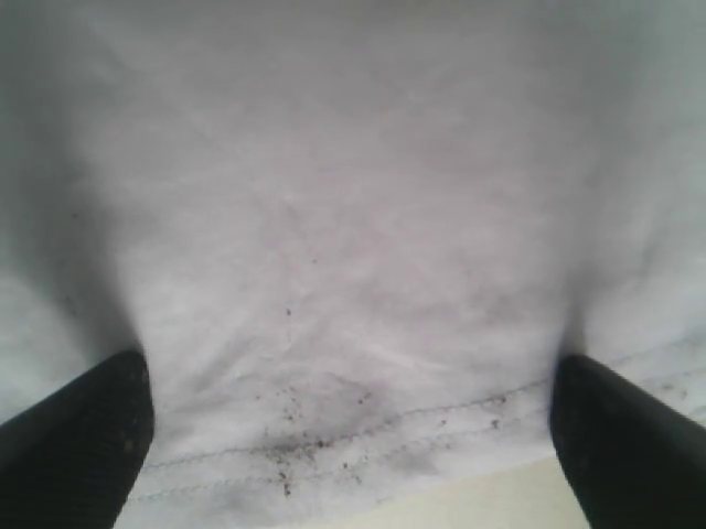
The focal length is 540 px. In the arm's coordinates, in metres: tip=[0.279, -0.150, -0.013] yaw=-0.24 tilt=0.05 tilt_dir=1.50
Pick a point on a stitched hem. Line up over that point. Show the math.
Stitched hem: pixel (364, 435)
Spot straight below the gripper: (348, 387)
Error right in the picture ~ 0.004 m
Error up in the picture ~ -0.010 m
Picture right, in the arm's axes = (cos(yaw), sin(yaw)) = (cos(-0.24), sin(-0.24)) = (0.971, -0.238)
Picture up, in the arm's axes = (-sin(yaw), cos(yaw)) = (0.238, 0.971)
Move = error right * picture right + error up * picture up = 0.004 * (0.971, -0.238) + (-0.010) * (0.238, 0.971) = (0.002, -0.011) m
Target = tip + move = (0.279, -0.150) + (0.002, -0.011) = (0.281, -0.161) m
Length of the move = sqrt(0.002**2 + (-0.011)**2) = 0.011 m
Lined up before the move (within 0.02 m)? 0.011 < 0.02, so yes
